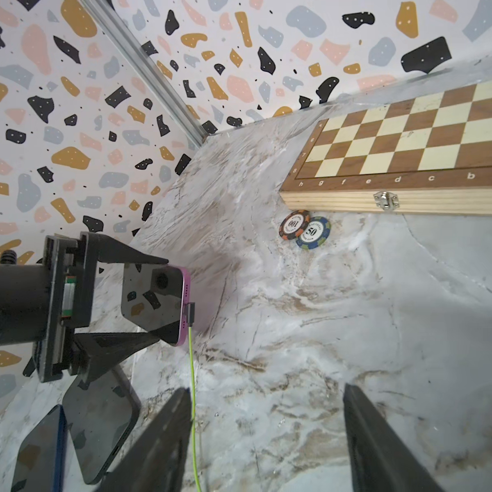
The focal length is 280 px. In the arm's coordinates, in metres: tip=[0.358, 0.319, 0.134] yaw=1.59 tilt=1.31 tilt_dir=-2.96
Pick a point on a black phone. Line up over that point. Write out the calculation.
Black phone: at (39, 458)
Going straight down, the gripper lands at: (368, 466)
Gap right in the image: about -0.367 m
Gap up in the image: about 0.033 m
Image right, in the arm's axes = (cos(yaw), sin(yaw)) = (cos(1.59), sin(1.59)) = (-0.019, 1.000)
Image up, in the arm's axes = (-sin(yaw), cos(yaw)) = (-1.000, -0.019)
Move = gap right * image right + gap up * image up = -0.367 * (-0.019, 1.000) + 0.033 * (-1.000, -0.019) = (-0.026, -0.368) m
New position = tip + move = (0.358, 0.319) + (-0.026, -0.368) = (0.332, -0.049) m
Distance to move = sqrt((-0.026)^2 + (-0.368)^2) = 0.369 m
Already lined up (within 0.02 m)? 0.369 >= 0.02, so no
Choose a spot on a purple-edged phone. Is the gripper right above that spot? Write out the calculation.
Purple-edged phone: at (156, 285)
Going straight down, the gripper lands at: (368, 466)
Gap right in the image: about -0.166 m
Gap up in the image: about 0.145 m
Image right, in the arm's axes = (cos(yaw), sin(yaw)) = (cos(1.59), sin(1.59)) = (-0.019, 1.000)
Image up, in the arm's axes = (-sin(yaw), cos(yaw)) = (-1.000, -0.019)
Move = gap right * image right + gap up * image up = -0.166 * (-0.019, 1.000) + 0.145 * (-1.000, -0.019) = (-0.142, -0.169) m
New position = tip + move = (0.358, 0.319) + (-0.142, -0.169) = (0.216, 0.150) m
Distance to move = sqrt((-0.142)^2 + (-0.169)^2) = 0.221 m
Lined up (within 0.02 m)? 0.221 >= 0.02, so no
